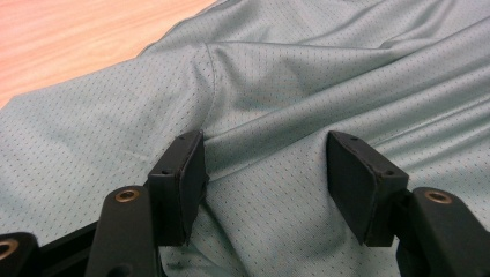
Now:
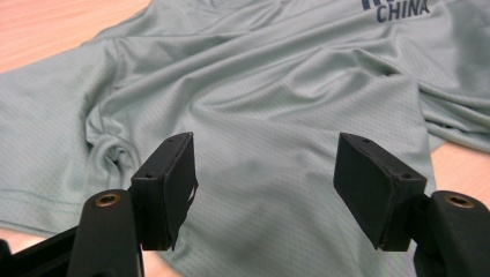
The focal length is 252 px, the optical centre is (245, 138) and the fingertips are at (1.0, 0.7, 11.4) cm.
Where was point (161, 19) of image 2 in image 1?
[264, 6]
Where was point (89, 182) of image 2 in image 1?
out of view
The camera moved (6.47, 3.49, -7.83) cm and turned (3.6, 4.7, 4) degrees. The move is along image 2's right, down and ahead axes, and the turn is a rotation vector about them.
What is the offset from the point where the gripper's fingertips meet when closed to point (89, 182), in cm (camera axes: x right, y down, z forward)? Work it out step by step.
Same point in image 1: out of view, so can't triangulate
Depth ≈ 16.2 cm
Right of the camera = (x - centre x) * depth / focal length = (89 - 245) * 16.2 / 252 = -10.0 cm
Down from the camera = (y - centre y) * depth / focal length = (182 - 138) * 16.2 / 252 = 2.8 cm
Offset = (right, down, depth) - fingertips = (-10.0, 2.8, 16.2) - (1.0, 0.7, 11.4) = (-11.0, 2.1, 4.8) cm
Between the fingers? no
